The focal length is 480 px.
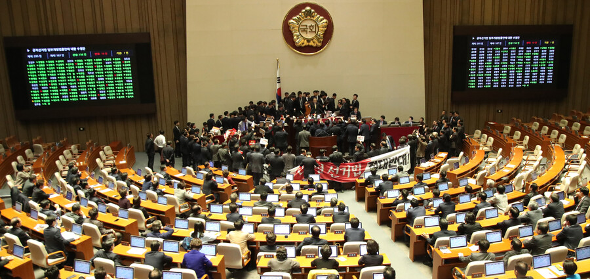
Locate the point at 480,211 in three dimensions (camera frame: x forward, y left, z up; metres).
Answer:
(10.13, -3.93, -1.51)

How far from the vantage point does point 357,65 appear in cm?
2055

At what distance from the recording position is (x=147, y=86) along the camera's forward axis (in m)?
19.5

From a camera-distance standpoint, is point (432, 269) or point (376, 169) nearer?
point (432, 269)

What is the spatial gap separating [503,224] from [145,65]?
14873 millimetres

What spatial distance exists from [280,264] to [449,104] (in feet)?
52.2

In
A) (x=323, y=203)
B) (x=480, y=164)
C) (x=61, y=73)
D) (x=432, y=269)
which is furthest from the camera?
(x=61, y=73)

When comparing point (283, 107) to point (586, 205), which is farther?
point (283, 107)

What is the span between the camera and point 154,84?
65.1 ft

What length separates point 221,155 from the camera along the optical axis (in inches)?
605

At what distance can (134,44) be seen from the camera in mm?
19094

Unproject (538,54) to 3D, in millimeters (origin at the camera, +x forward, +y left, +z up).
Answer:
(20578, -10468, 3663)

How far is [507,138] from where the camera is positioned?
17.5 meters

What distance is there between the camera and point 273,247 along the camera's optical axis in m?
8.71

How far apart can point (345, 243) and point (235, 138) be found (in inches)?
322

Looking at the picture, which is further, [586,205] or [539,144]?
[539,144]

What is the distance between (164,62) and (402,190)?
12815 mm

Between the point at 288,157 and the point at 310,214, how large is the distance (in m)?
4.88

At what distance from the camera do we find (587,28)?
21.2 metres

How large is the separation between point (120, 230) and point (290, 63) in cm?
1184

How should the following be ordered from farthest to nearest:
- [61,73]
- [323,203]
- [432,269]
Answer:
[61,73]
[323,203]
[432,269]

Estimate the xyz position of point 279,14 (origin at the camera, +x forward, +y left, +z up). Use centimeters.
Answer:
(1975, 64, 517)

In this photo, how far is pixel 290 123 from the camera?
1798cm
